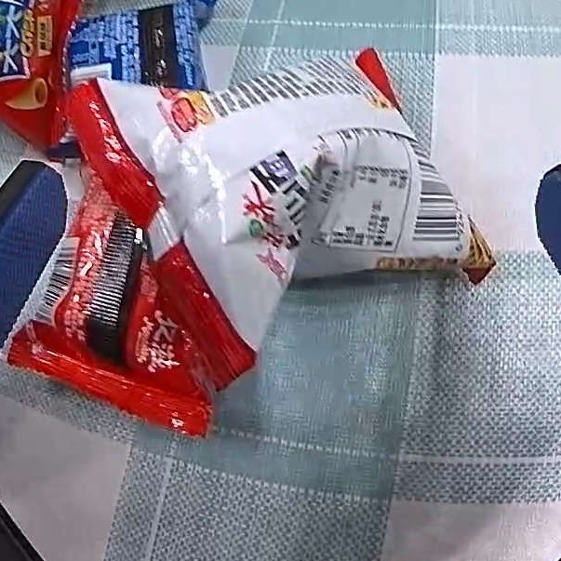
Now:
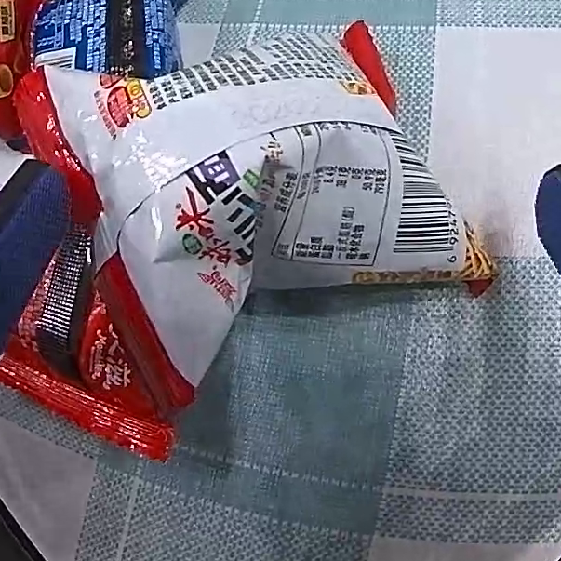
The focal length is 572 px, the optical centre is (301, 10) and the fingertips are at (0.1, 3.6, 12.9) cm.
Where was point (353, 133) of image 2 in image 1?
[382, 138]
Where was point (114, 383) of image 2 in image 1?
[160, 366]
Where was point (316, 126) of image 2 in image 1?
[354, 132]
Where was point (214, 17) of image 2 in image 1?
[232, 40]
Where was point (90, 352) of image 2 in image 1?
[137, 337]
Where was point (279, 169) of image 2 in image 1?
[326, 166]
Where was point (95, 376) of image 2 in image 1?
[141, 360]
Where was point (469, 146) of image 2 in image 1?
[464, 159]
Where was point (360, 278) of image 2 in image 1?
[383, 264]
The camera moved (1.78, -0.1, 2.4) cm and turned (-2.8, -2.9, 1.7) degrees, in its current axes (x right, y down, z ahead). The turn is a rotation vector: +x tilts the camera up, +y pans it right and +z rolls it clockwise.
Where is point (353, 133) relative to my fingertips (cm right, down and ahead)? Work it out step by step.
In image 1: (382, 138)
Lens distortion: small
Corrected for the turn = (382, 138) rotated by (2.8, 2.9, -1.7) degrees = (414, 107)
Disparity in x = 414 - 353 = 61 px
Pixels from centre = 414 - 301 = 113 px
Depth = (focal length * move right - pixels from centre * move ahead) / disparity = (572 * 1.78 - 113 * 2.4) / 61 = (1018.16 - 271.2) / 61 = 746.96 / 61 = 12.2 cm
Right of the camera = (x - centre x) * depth / focal length = (353 - 301) * 12.2 / 572 = 1.1 cm
Down from the camera = (y - centre y) * depth / focal length = (133 - 10) * 12.2 / 572 = 2.6 cm
Offset = (right, down, depth) - fingertips = (1.1, 2.6, 12.2) - (0.1, 3.6, 12.9) = (1.0, -1.0, -0.7) cm
If I closed now, would that point be between the fingertips? maybe
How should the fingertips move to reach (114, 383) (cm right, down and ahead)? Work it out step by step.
In image 1: (160, 366)
Lens distortion: too large to triangulate
Estimated depth ≈ 11.8 cm
Right of the camera ≈ -4.8 cm
Down from the camera ≈ 9.6 cm
Offset = (right, down, depth) - fingertips = (-4.8, 9.6, 11.8) - (0.1, 3.6, 12.9) = (-4.9, 6.0, -1.1) cm
If I closed now, would that point be between the fingertips? no
